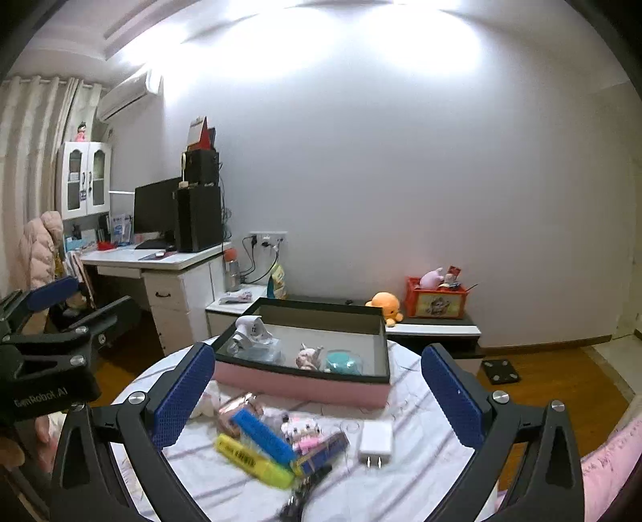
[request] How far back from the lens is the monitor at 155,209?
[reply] About 139.1 centimeters
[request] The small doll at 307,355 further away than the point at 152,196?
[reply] Nope
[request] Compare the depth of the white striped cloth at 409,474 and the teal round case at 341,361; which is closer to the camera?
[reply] The white striped cloth
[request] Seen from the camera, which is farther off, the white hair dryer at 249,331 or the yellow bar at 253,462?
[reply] The white hair dryer
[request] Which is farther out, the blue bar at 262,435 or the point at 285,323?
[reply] The point at 285,323
